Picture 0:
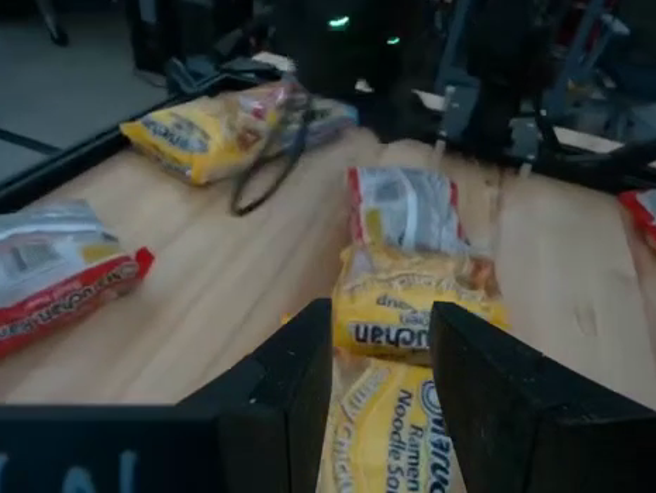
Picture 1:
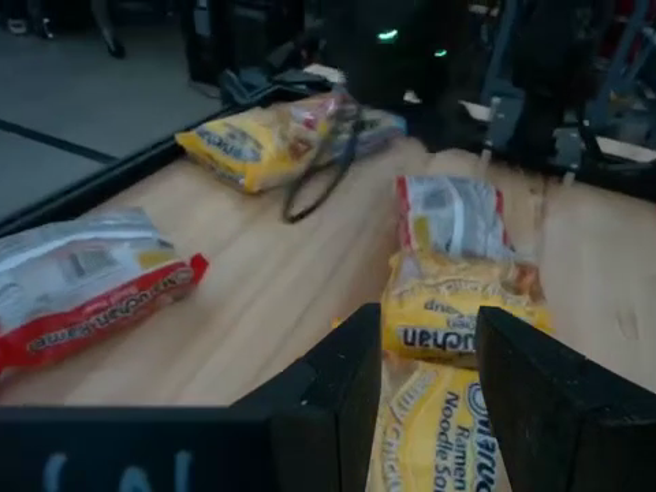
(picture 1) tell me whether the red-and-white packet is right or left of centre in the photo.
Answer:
left
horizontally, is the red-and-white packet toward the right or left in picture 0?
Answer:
left
